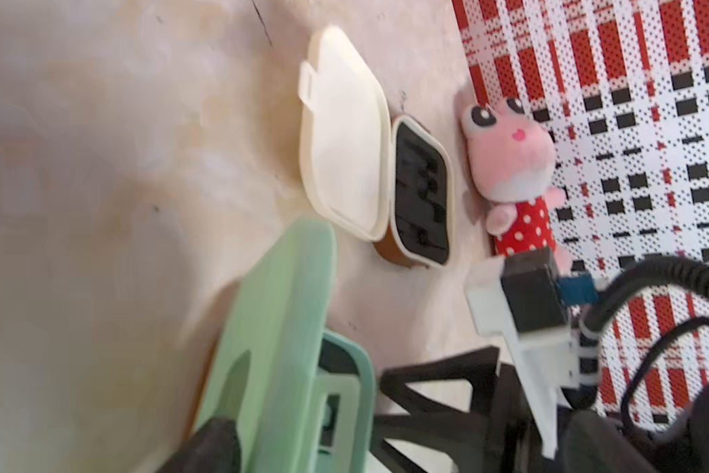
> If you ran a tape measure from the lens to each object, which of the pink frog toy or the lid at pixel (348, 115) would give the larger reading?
the pink frog toy
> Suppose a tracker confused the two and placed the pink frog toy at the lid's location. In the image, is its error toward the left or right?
left
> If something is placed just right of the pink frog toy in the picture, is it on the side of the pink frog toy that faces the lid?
no
